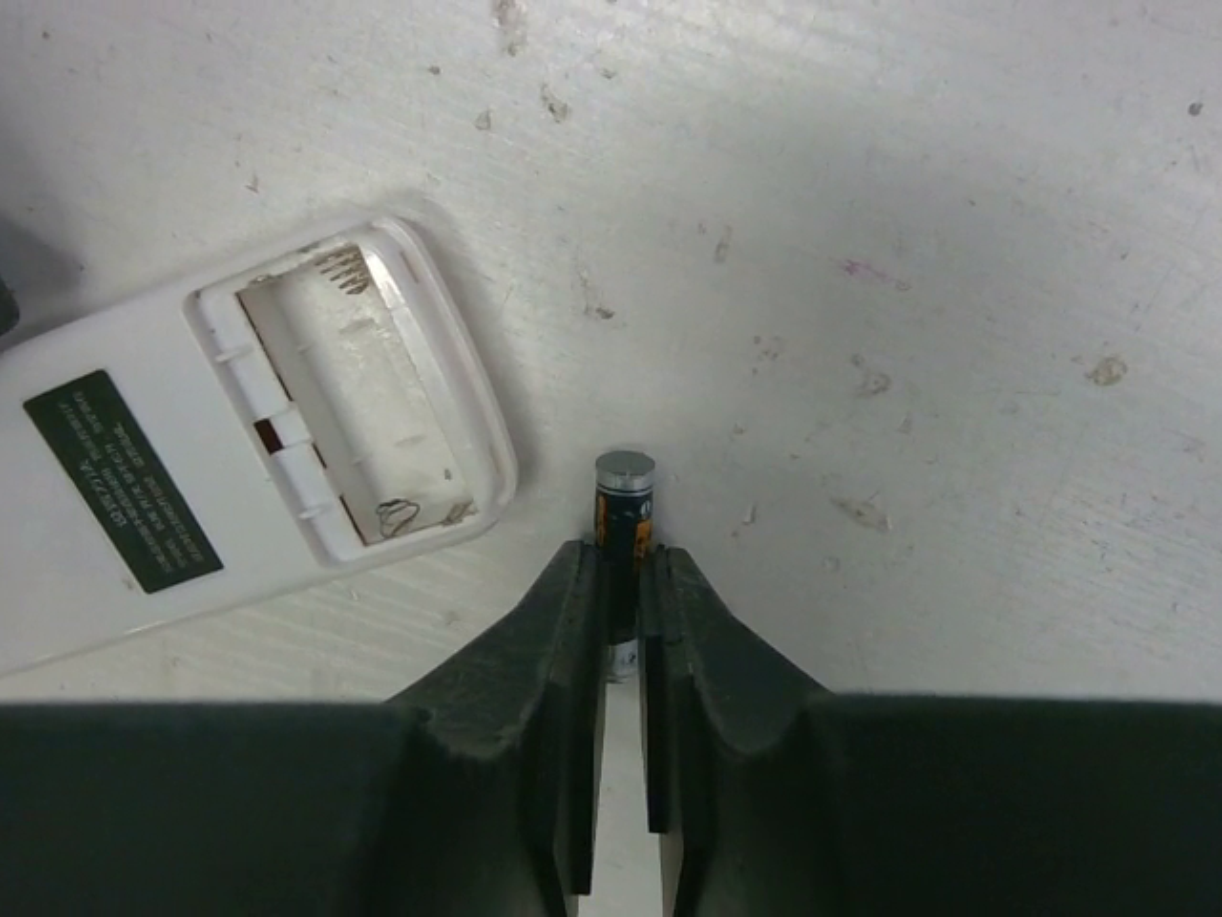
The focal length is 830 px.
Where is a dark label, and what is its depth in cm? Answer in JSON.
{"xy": [81, 415], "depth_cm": 13.5}
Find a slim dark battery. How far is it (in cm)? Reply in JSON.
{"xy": [625, 469], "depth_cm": 13.9}
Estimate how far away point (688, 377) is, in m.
0.138
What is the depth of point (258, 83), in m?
0.127
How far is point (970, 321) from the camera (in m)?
0.131
